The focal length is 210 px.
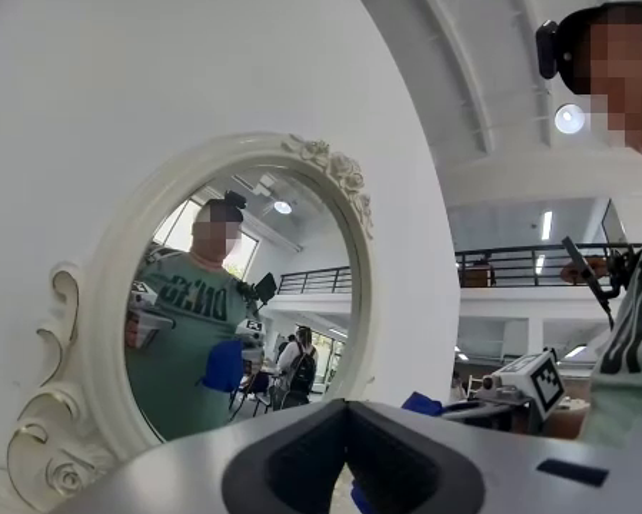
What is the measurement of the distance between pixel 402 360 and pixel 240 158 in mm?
696

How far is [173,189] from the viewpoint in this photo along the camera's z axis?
24.1cm

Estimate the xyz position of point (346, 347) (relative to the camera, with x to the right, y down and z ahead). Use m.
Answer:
(0.061, 0.219, 0.489)

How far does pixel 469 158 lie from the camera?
4.236 meters

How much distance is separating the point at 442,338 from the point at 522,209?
5.168m

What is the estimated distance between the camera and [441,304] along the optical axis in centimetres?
108.6

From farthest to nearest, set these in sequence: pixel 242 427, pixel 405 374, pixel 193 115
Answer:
pixel 405 374 > pixel 193 115 > pixel 242 427

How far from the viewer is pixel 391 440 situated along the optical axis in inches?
2.35

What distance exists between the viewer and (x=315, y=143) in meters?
0.416

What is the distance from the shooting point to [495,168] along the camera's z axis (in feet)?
13.418

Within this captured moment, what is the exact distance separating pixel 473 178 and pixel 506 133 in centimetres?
131.9

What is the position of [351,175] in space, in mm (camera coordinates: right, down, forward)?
(64, -184, 477)

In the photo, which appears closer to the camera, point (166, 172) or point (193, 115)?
point (166, 172)

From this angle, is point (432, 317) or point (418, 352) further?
point (432, 317)

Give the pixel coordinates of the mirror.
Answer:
(243,317)

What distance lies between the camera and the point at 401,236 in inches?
28.71

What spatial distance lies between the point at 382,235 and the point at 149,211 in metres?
0.546

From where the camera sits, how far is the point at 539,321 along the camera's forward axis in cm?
230.6
